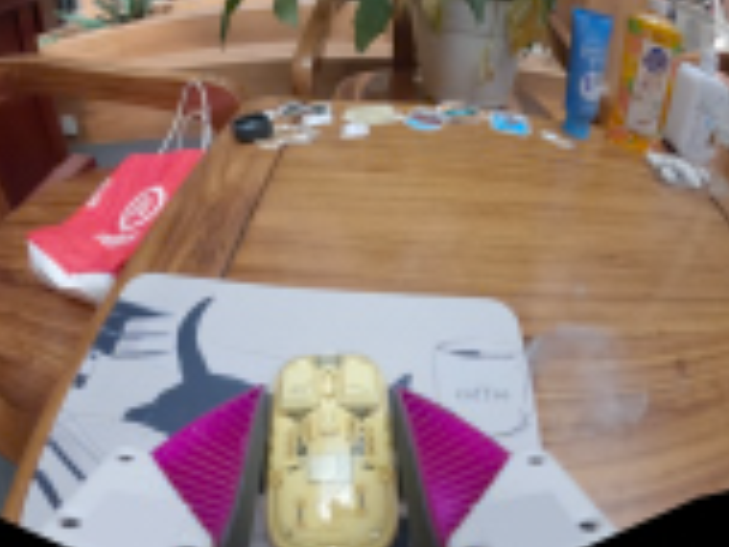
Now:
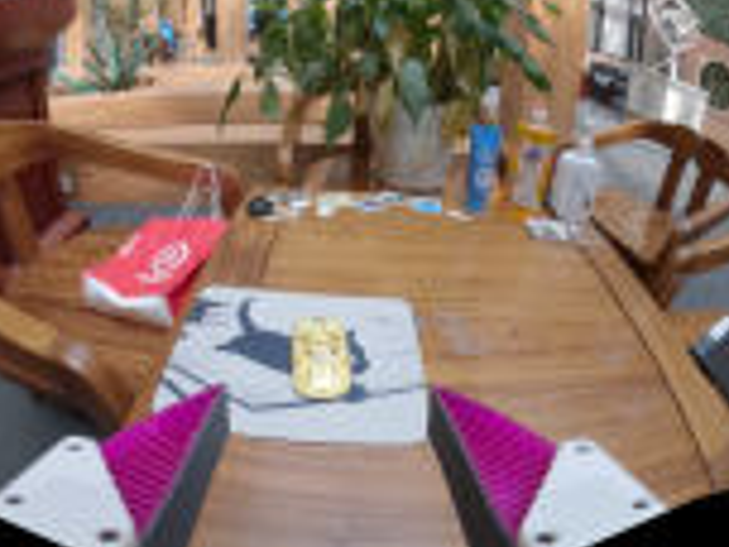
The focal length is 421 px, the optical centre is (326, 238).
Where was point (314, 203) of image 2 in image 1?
[337, 120]
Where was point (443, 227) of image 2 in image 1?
[538, 158]
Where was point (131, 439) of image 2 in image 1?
on the gripper
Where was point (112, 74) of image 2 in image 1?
[124, 8]
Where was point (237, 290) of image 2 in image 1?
[188, 281]
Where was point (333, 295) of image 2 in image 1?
[365, 289]
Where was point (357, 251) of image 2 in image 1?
[409, 198]
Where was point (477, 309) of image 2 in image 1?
[623, 315]
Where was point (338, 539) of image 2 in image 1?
out of view
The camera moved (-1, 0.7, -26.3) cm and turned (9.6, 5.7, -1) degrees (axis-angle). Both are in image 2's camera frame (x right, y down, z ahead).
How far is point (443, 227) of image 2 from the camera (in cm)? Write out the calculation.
Same point in image 1: (538, 158)
Lens distortion: too large to triangulate
Estimated depth: about 68.6 cm
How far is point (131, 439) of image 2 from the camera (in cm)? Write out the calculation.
Same point in image 1: it moves with the camera, so can't triangulate
Estimated depth: about 10.6 cm
